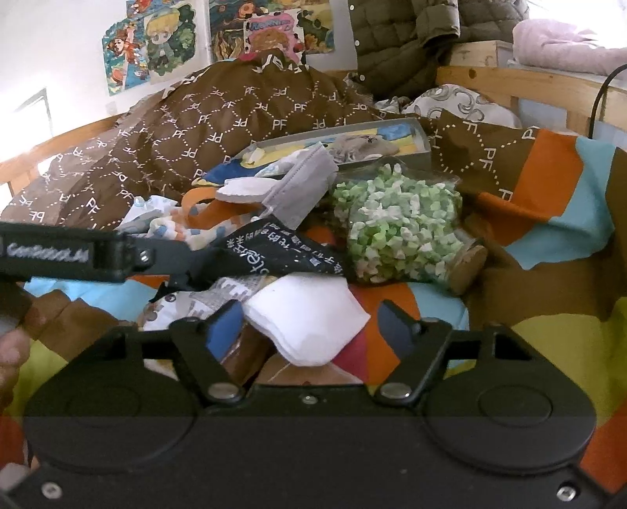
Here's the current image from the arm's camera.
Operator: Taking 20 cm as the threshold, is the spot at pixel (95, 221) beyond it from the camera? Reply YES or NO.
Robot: YES.
